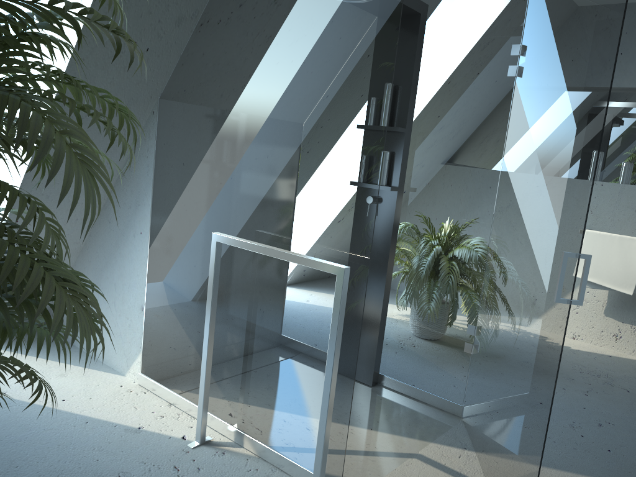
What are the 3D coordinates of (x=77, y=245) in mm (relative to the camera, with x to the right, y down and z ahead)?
(-1274, 35, 2922)

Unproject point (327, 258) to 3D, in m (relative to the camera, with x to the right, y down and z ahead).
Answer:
(0.03, 0.07, 1.91)

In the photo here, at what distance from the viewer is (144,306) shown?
262cm

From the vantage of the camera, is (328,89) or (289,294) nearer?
(328,89)

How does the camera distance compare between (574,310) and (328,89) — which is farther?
(574,310)

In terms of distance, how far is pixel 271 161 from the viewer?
6.74 feet

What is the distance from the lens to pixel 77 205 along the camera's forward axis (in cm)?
270

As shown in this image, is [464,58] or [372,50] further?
[464,58]

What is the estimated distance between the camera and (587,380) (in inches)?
135

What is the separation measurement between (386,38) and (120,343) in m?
1.97

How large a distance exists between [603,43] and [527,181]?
25.1 inches

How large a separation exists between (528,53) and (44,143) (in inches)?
80.9

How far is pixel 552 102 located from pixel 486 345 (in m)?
1.06

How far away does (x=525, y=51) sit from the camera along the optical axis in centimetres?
236

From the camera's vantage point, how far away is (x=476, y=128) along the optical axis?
8.50 ft

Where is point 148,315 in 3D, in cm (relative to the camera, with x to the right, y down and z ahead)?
(-80, 36, 260)

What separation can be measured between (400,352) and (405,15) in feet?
5.63

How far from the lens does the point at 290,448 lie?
2.06 meters

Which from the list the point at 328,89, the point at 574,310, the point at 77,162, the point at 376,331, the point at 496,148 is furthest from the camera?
the point at 574,310

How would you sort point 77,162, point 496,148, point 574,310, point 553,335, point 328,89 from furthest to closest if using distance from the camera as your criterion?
1. point 574,310
2. point 496,148
3. point 328,89
4. point 553,335
5. point 77,162

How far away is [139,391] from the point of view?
8.55 ft

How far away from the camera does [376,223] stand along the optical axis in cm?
289

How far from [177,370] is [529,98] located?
6.24ft
